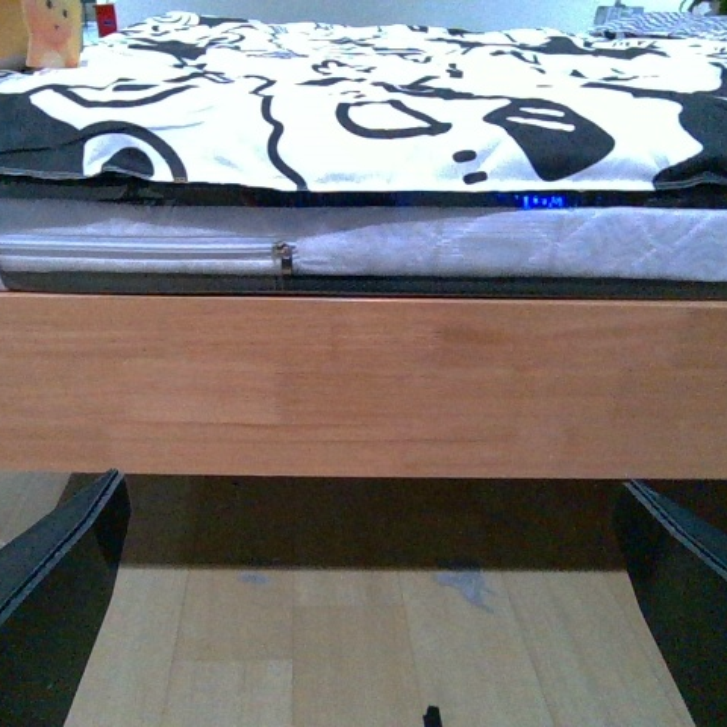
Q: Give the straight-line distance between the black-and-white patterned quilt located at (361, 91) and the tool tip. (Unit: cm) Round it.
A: about 44 cm
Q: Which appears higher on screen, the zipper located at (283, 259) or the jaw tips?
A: the zipper located at (283, 259)
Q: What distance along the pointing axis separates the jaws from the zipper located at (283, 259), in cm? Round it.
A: about 31 cm
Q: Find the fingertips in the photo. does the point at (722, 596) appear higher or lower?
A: lower
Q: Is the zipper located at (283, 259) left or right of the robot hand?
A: left
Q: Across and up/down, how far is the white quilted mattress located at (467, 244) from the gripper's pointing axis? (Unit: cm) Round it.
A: right by 9 cm / down by 6 cm
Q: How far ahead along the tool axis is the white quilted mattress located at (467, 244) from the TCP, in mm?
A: about 310 mm
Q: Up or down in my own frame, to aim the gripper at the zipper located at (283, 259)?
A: down
